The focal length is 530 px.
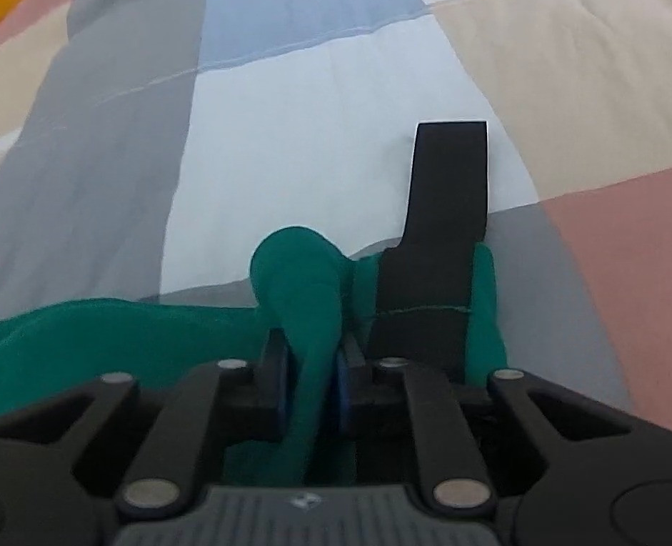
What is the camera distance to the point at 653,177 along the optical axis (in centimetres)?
20.2

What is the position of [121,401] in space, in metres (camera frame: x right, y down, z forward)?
(-0.036, 0.022, 0.082)

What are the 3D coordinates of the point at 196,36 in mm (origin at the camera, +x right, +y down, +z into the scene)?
(-108, -183, 369)

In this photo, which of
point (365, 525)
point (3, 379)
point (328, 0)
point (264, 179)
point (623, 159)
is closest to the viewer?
point (365, 525)

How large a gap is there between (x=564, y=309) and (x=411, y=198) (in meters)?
0.07

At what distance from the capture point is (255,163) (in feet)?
0.86

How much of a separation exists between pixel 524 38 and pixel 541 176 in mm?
123

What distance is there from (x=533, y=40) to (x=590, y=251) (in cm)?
16.4

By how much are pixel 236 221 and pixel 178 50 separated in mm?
205

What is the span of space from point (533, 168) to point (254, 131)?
14.9cm

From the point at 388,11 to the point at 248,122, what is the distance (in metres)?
0.14

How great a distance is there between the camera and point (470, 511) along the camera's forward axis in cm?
5.7

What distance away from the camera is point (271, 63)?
32.3 centimetres

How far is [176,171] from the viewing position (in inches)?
10.68

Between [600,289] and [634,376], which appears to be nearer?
[634,376]

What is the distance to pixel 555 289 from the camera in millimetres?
183

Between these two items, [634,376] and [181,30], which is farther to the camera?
[181,30]

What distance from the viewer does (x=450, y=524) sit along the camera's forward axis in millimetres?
55

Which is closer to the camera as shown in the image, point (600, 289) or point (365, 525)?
point (365, 525)

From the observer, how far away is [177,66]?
345mm

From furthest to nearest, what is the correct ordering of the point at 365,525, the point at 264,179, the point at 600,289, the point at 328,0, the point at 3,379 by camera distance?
the point at 328,0, the point at 264,179, the point at 600,289, the point at 3,379, the point at 365,525

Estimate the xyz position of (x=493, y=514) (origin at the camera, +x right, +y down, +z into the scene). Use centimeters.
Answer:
(1.9, 3.0, 5.8)

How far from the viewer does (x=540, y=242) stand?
197 mm
